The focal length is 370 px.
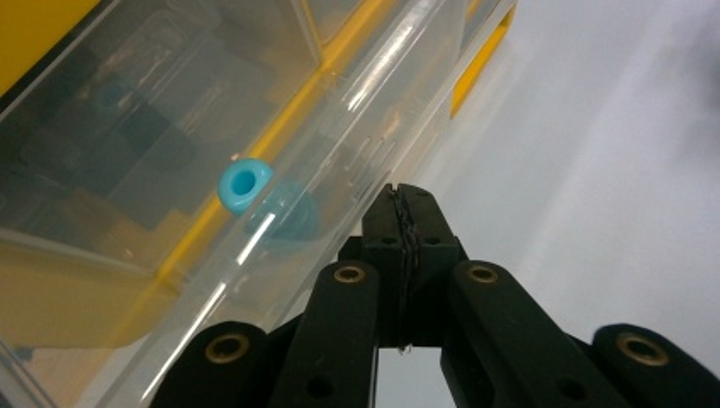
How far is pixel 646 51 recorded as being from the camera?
1.261 ft

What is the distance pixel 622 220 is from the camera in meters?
0.33

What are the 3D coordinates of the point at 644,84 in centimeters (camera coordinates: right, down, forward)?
(28.9, -12.2, 37.2)

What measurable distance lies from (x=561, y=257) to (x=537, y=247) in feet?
0.07

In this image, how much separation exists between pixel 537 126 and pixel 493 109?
4.7 cm

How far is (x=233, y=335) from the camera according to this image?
0.202 feet

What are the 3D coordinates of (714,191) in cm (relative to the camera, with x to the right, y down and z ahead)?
(31.6, -1.2, 32.7)

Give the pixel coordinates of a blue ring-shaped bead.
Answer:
[245,184]

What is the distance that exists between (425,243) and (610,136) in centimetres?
36.7

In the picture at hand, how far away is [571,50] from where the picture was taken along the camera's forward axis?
1.307 feet

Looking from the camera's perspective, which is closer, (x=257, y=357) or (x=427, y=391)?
(x=257, y=357)

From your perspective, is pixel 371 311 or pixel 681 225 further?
pixel 681 225

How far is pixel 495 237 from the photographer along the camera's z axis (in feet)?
1.12

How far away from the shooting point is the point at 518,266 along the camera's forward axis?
1.083 feet

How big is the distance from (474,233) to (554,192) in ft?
0.28

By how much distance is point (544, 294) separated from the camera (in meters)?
0.32

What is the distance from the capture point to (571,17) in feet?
1.35

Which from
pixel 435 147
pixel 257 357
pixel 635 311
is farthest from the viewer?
pixel 435 147
